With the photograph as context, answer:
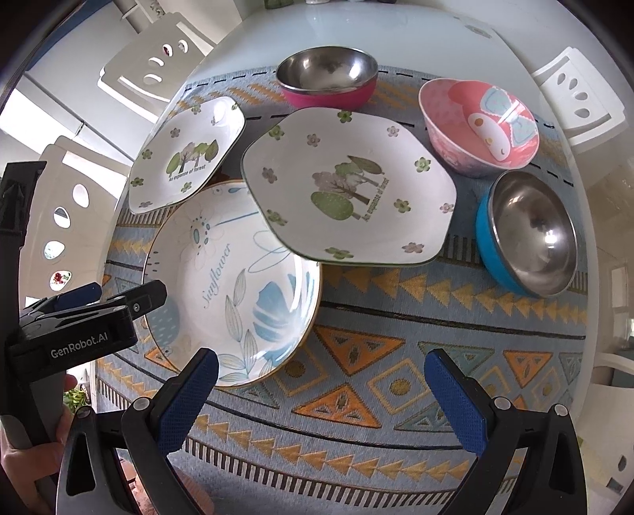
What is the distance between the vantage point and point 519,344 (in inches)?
6.25

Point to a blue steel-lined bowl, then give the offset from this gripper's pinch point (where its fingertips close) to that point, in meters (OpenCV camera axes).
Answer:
(527, 234), offset (0.182, -0.076, 0.024)

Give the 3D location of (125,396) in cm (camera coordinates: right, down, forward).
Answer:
(-22.7, 13.8, 19.5)

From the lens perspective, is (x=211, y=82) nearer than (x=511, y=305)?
No

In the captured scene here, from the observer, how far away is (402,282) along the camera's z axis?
186mm

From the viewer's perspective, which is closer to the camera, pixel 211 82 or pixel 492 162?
pixel 492 162

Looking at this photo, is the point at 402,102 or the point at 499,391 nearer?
the point at 499,391

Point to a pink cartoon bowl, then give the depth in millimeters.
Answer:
(480, 126), 199 millimeters

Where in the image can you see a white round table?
[356, 28]

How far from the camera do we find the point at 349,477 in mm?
161

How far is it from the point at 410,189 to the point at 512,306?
143 mm

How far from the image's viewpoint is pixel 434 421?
160mm

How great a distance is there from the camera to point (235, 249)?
0.21 metres

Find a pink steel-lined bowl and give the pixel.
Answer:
(328, 77)

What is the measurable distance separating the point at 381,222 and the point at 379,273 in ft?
0.14

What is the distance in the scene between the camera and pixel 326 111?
204 mm

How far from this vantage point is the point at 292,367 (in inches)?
7.33

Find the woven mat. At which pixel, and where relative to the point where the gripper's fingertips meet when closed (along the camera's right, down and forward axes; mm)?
[396, 356], offset (59, 23, 47)

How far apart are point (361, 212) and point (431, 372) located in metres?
0.14

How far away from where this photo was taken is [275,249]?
0.21 m

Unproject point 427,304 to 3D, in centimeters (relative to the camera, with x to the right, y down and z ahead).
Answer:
(8.6, 1.9, 18.0)

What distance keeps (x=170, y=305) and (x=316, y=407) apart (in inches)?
6.41
